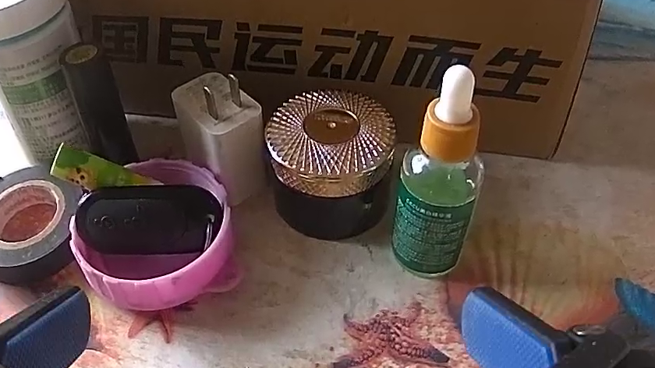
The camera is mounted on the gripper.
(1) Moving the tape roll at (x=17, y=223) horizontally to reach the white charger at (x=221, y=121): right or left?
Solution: right
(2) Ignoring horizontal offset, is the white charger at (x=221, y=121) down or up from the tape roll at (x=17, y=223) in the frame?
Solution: up
